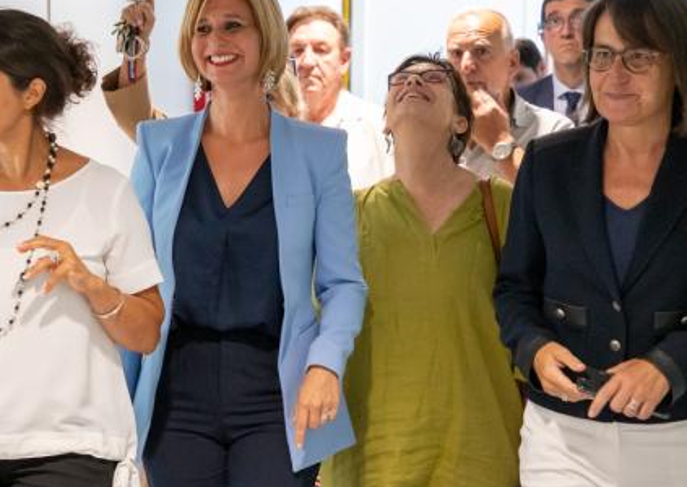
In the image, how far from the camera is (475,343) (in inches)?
125

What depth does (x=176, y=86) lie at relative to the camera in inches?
224

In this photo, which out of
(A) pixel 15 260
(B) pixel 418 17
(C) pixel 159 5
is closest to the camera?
(A) pixel 15 260

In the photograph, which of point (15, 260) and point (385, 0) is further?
point (385, 0)

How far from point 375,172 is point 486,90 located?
0.51 m

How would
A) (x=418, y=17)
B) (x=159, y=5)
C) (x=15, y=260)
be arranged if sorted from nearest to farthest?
(x=15, y=260) → (x=159, y=5) → (x=418, y=17)

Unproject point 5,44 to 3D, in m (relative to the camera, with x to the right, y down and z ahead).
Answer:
(-0.60, -0.36, 2.67)

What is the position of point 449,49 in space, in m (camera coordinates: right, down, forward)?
(0.31, -0.56, 4.35)

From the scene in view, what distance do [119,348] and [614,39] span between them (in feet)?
3.76

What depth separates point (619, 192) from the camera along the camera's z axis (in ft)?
9.22

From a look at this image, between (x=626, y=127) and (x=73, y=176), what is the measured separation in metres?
1.03

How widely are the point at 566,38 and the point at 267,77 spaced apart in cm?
244

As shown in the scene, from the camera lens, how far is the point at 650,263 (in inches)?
107

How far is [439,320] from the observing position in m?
3.14

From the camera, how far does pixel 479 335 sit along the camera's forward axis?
318cm

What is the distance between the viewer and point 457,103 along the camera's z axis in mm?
3307

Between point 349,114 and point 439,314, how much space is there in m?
1.83

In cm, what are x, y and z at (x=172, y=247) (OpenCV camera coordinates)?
(-34, 1, 300)

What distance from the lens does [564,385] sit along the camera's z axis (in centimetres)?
268

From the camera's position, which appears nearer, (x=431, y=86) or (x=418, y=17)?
(x=431, y=86)

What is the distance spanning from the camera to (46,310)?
104 inches

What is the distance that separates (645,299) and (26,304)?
43.8 inches

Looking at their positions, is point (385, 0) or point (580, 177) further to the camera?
point (385, 0)
